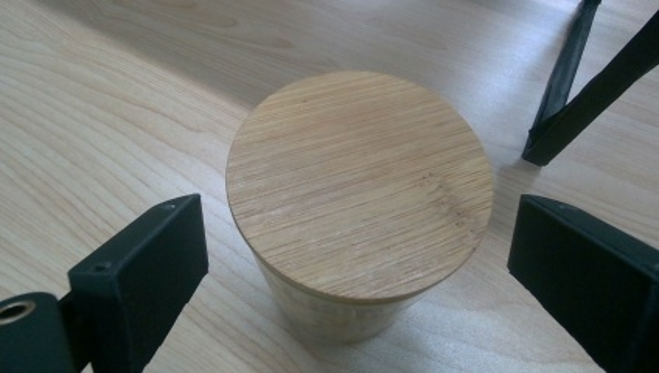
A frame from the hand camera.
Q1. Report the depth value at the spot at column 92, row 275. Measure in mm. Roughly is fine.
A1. 58mm

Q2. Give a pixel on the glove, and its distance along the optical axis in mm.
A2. glove not found

